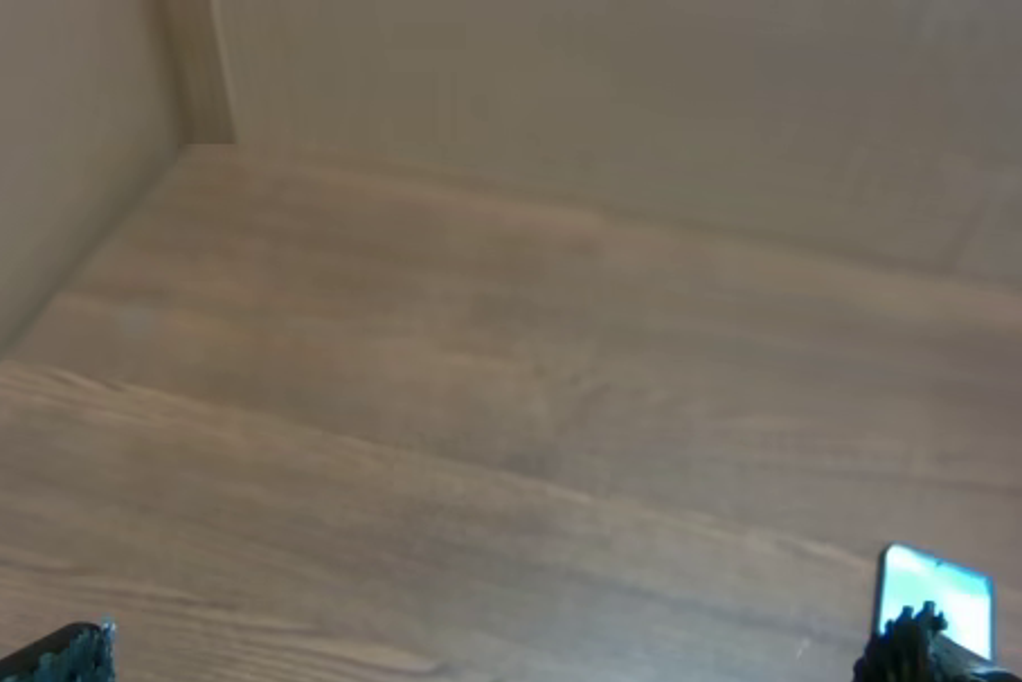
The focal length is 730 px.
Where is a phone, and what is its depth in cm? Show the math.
Location: (919, 581)
Opposite edges: (878, 585), (994, 614)
Apparent size = sqrt((994 - 878)^2 + (614 - 585)^2) = 120 px
True size ≈ 8.3 cm
Depth = focal length * true size / apparent size = 730 * 8.3 / 120 = 50.5 cm
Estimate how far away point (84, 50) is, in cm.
70.3
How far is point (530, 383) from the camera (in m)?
0.658
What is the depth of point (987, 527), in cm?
58.0
